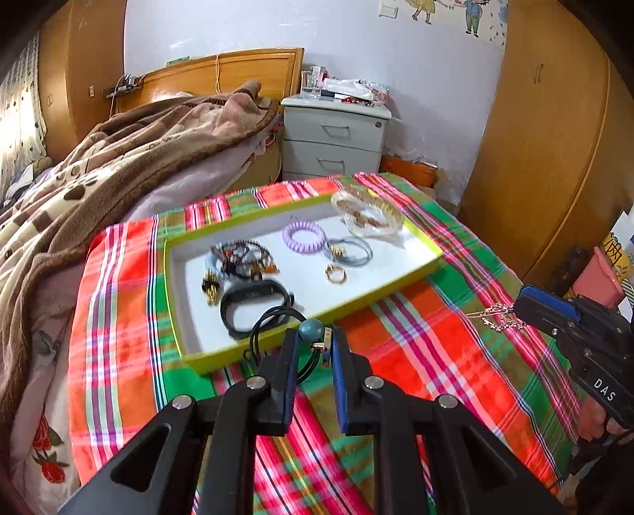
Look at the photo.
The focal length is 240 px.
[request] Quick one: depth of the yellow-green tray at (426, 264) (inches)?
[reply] Its depth is about 9.2in.
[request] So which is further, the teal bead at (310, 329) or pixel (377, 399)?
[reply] The more distant is the teal bead at (310, 329).
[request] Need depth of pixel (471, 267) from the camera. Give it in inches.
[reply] 11.1in.
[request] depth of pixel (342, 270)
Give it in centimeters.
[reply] About 25.4cm from the camera.
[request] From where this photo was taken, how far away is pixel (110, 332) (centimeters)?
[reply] It's roughly 17.6cm from the lens.
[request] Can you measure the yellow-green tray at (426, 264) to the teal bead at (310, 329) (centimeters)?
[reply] My estimate is 16.9cm.
